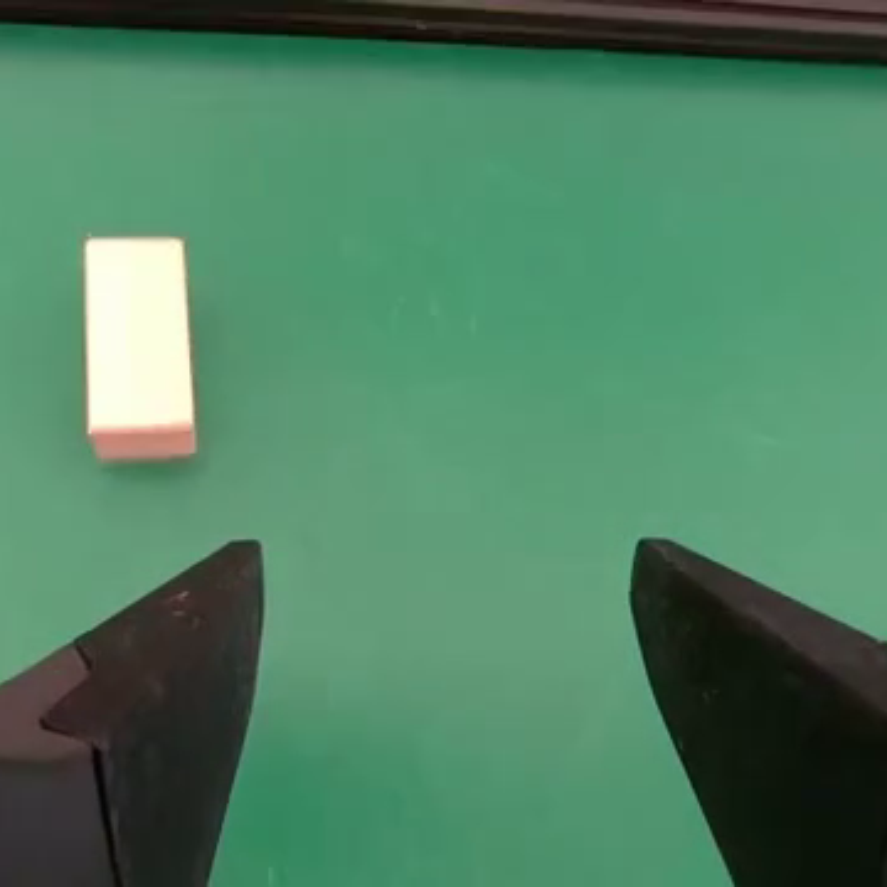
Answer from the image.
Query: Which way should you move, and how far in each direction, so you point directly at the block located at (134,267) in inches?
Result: left by 3.2 and up by 1.0
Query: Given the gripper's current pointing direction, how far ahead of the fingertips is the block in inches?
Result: 5.6
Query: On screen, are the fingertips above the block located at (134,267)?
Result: no
